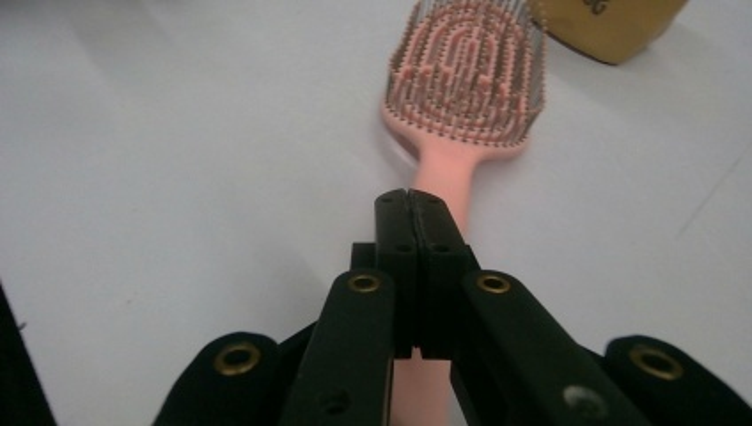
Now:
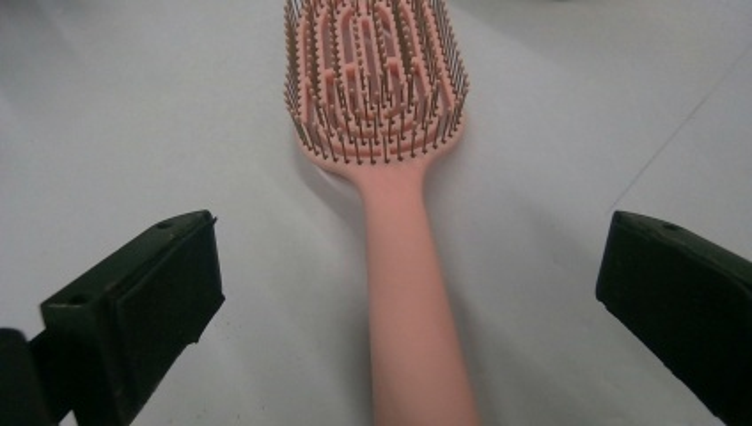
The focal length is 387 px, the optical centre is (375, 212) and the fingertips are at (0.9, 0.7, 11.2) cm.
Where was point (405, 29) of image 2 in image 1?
[504, 61]
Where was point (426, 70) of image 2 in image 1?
[509, 95]
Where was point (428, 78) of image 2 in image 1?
[509, 102]
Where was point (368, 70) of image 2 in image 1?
[461, 76]
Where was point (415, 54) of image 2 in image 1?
[505, 81]
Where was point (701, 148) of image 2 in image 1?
[744, 196]
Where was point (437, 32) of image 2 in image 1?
[528, 74]
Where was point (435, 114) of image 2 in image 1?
[504, 126]
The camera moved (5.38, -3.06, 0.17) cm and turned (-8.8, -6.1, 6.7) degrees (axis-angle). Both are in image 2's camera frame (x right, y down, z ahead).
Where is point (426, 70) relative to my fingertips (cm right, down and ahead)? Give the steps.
Match in image 1: (509, 95)
Lens distortion: small
With the camera's turn undone = (509, 95) rotated by (8.8, 6.1, -6.7) degrees = (548, 0)
Parallax in x = 548 - 426 = 122 px
Pixels from centre = 548 - 375 = 173 px
Depth = (focal length * move right - pixels from centre * move ahead) / parallax = (387 * 5.38 - 173 * 0.17) / 122 = (2082.06 - 29.41) / 122 = 2052.65 / 122 = 16.8 cm
Right of the camera = (x - centre x) * depth / focal length = (426 - 375) * 16.8 / 387 = 2.2 cm
Down from the camera = (y - centre y) * depth / focal length = (70 - 212) * 16.8 / 387 = -6.2 cm
Offset = (right, down, depth) - fingertips = (2.2, -6.2, 16.8) - (0.9, 0.7, 11.2) = (1.3, -6.9, 5.6) cm
Between the fingers? no
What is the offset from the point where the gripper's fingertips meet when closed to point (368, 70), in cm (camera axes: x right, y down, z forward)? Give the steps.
Match in image 1: (461, 76)
Lens distortion: small
With the camera's turn undone = (461, 76) rotated by (8.8, 6.1, -6.7) degrees = (491, -13)
Parallax in x = 491 - 368 = 123 px
Pixels from centre = 491 - 375 = 116 px
Depth = (focal length * move right - pixels from centre * move ahead) / parallax = (387 * 5.38 - 116 * 0.17) / 123 = (2082.06 - 19.72) / 123 = 2062.34 / 123 = 16.8 cm
Right of the camera = (x - centre x) * depth / focal length = (368 - 375) * 16.8 / 387 = -0.3 cm
Down from the camera = (y - centre y) * depth / focal length = (70 - 212) * 16.8 / 387 = -6.2 cm
Offset = (right, down, depth) - fingertips = (-0.3, -6.2, 16.8) - (0.9, 0.7, 11.2) = (-1.2, -6.9, 5.6) cm
Between the fingers? no
